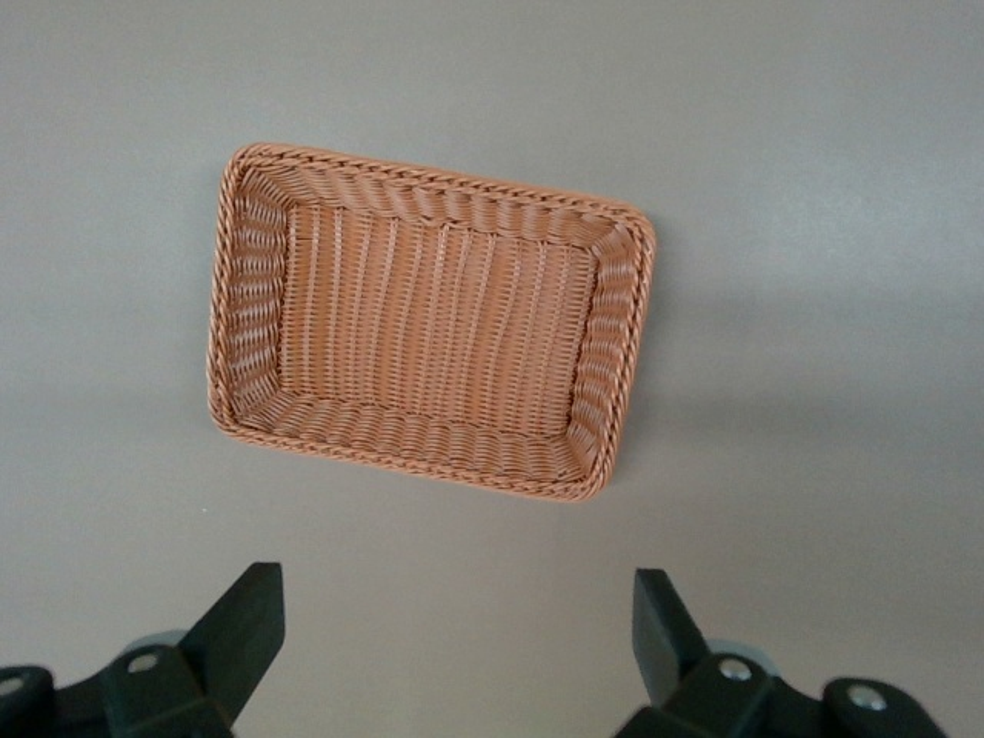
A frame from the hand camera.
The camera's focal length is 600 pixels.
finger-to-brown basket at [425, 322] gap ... 39.2 cm
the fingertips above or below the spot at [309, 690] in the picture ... above
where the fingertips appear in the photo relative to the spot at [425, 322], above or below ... below
